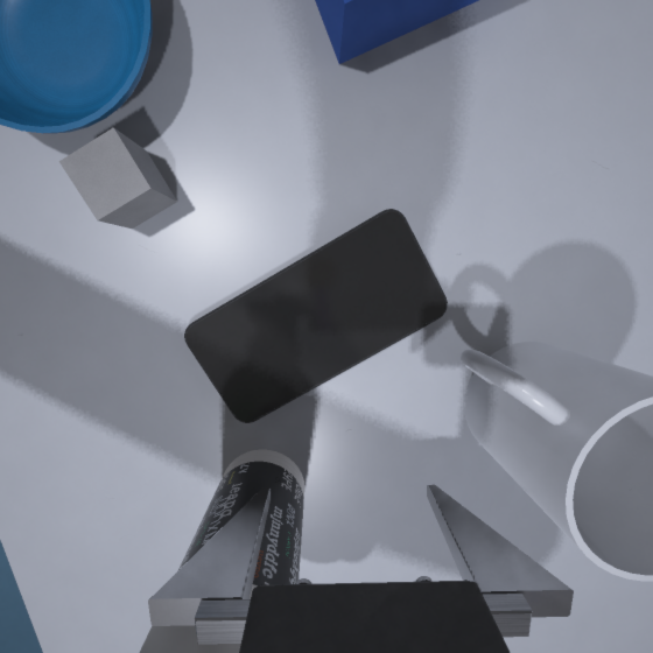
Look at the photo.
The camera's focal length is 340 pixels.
How far does the camera sit from the phone at pixel [317, 317]?
(A) 13 inches
(B) 8 inches
(C) 5 inches
(D) 21 inches
(B)
How far does the camera sit from the mug at pixel [567, 441]?
(A) 3 inches
(B) 6 inches
(B)
How far does the camera sit from the cube at pixel [118, 180]?
(A) 7 inches
(B) 3 inches
(A)
